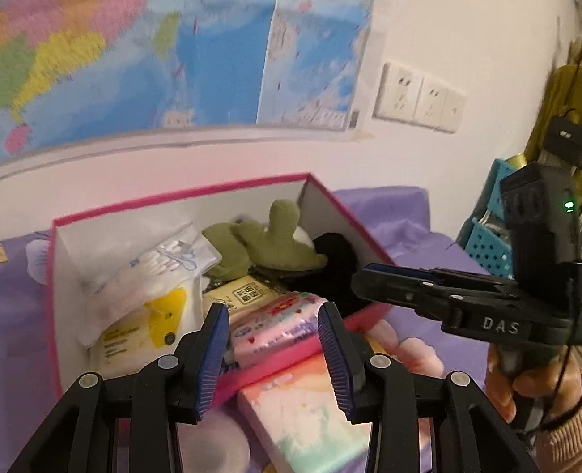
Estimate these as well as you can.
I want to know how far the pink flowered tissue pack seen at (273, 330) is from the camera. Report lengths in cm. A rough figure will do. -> It's 17 cm away.
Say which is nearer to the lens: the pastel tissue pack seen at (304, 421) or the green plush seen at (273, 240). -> The nearer one is the pastel tissue pack.
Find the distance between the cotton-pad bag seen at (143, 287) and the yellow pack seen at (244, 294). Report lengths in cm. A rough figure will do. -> About 9 cm apart.
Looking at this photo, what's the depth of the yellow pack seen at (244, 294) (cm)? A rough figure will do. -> Looks like 24 cm.
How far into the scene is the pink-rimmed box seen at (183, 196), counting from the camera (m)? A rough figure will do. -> Looks like 0.24 m.
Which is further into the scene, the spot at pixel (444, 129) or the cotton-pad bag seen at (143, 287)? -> The spot at pixel (444, 129) sits farther back.
